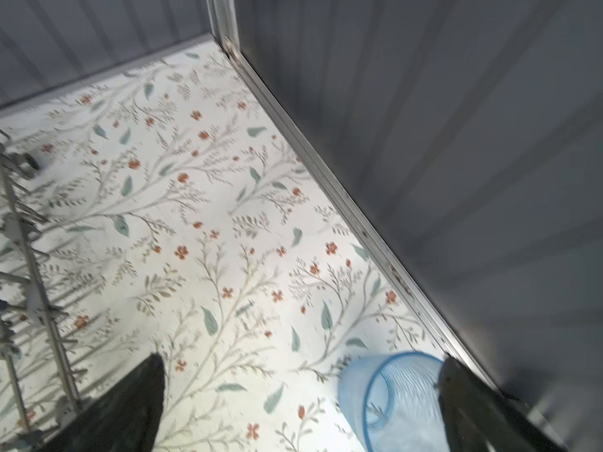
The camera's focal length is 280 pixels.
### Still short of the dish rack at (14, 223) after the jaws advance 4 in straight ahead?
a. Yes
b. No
a

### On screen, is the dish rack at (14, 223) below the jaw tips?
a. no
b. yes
a

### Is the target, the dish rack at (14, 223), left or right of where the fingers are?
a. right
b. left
b

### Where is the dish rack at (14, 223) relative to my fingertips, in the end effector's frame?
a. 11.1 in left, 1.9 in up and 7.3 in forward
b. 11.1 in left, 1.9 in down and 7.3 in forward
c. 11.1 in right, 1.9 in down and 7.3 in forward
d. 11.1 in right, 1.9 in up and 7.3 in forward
b

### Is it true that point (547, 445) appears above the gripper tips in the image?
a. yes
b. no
b

